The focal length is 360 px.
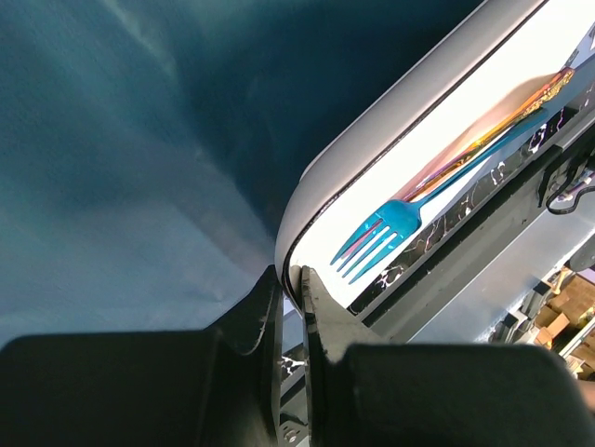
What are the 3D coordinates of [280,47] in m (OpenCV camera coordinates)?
(-0.008, -0.076, 0.153)

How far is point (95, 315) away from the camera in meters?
0.175

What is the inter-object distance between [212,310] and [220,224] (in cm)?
6.3

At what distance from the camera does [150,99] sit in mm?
135

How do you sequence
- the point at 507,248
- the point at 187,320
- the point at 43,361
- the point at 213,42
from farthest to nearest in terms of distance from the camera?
the point at 507,248 → the point at 187,320 → the point at 213,42 → the point at 43,361

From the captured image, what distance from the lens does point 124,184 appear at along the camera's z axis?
14.8 cm

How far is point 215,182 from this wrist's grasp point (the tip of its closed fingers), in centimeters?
6.0

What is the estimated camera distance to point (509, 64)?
190mm

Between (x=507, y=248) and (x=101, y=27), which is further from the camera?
(x=507, y=248)

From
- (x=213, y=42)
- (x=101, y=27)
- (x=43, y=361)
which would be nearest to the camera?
(x=43, y=361)

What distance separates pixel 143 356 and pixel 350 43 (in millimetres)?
175

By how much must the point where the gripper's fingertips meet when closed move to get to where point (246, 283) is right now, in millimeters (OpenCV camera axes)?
(-31, 16, 77)

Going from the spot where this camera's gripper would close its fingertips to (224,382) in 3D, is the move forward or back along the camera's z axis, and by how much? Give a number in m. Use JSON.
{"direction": "back", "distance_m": 0.103}

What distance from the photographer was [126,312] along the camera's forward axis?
185mm

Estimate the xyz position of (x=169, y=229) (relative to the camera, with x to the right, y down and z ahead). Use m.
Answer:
(-0.062, 0.001, 0.173)

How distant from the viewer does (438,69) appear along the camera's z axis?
14.0 cm

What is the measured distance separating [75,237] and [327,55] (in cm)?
13.7

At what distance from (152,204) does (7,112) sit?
60 mm

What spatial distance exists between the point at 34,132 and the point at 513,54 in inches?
8.60

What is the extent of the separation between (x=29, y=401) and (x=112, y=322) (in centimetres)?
17.3

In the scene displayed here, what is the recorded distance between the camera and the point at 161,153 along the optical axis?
0.489ft

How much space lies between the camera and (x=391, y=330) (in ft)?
1.396

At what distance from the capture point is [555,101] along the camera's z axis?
338mm

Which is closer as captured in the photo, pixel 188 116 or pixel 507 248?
pixel 188 116

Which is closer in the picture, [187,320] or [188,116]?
[188,116]

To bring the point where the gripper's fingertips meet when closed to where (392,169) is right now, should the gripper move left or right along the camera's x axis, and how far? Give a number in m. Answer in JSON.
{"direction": "right", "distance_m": 0.047}

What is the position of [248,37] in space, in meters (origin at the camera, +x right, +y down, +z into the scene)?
(-0.020, -0.075, 0.143)
